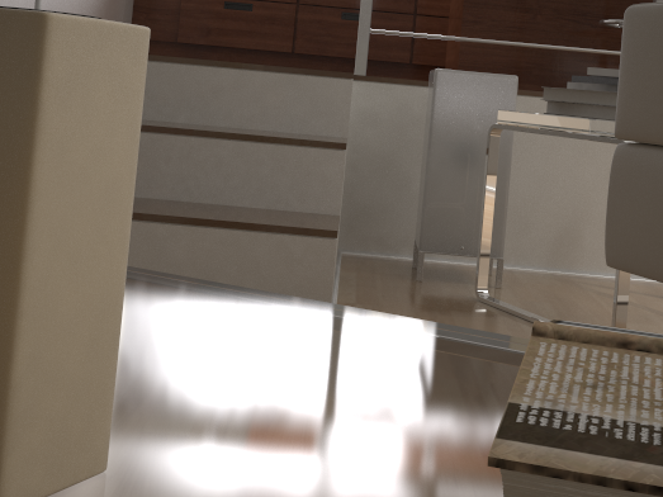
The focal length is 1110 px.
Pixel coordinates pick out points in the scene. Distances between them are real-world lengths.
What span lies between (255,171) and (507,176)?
22.8 inches

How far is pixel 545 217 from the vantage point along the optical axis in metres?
2.83

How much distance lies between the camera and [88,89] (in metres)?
0.42

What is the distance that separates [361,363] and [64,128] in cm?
32

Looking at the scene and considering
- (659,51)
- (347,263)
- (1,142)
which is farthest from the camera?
(347,263)

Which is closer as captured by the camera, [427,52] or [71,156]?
[71,156]

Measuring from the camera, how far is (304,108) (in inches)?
101

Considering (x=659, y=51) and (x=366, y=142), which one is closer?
(x=659, y=51)

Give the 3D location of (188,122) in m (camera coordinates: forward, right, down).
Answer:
(2.57, -0.33, -0.29)

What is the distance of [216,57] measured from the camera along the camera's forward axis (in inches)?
227

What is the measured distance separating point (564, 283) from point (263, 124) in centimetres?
81

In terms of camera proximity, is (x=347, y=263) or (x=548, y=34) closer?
(x=347, y=263)

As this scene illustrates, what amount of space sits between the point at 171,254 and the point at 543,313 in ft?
2.47

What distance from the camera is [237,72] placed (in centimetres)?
255

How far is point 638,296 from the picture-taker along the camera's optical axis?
260cm

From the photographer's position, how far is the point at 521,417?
0.47 m

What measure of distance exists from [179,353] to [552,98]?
1672mm

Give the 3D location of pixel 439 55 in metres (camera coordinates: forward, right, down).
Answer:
(5.70, 0.56, -1.00)

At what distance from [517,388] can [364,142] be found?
2.34m

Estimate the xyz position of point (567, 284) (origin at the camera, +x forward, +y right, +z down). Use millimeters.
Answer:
(2675, 558, 83)

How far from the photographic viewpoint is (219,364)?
26.1 inches

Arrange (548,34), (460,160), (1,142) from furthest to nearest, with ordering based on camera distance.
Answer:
(548,34) → (460,160) → (1,142)

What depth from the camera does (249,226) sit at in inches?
82.4
